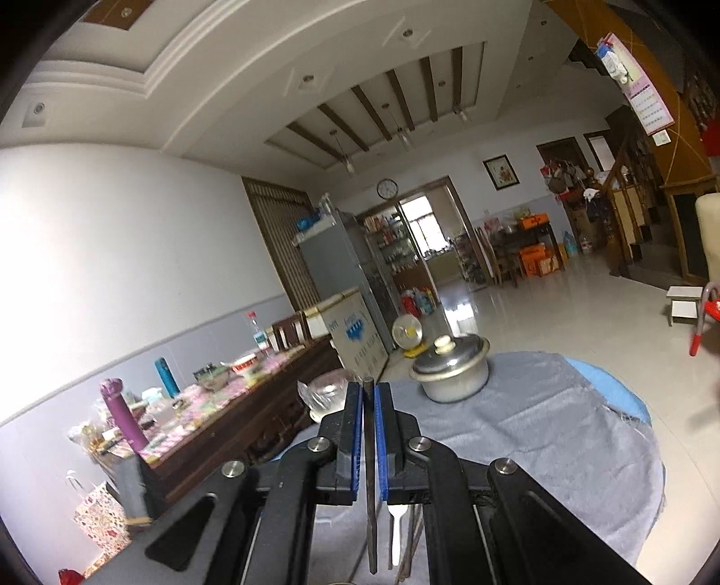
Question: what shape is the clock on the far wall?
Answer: the clock is round.

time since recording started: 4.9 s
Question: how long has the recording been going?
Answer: it's been going for 4.9 s.

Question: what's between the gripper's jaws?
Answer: there's a thin, dark, stick-like thing between the jaws.

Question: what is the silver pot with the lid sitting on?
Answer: it's sitting on the table covered with a grey cloth.

Question: Camera-to-pixel (530, 434) range, in meters? Leave out the unit.
Answer: 0.40

Question: Please tell me the depth of the spot at (351, 330) as seen from the camera. (Unit: meters) Leave out the unit.
Answer: 2.38

Question: In this photo, does the wall clock at (387, 187) lie less than 2 m from the point the shot was taken from?
Answer: nope

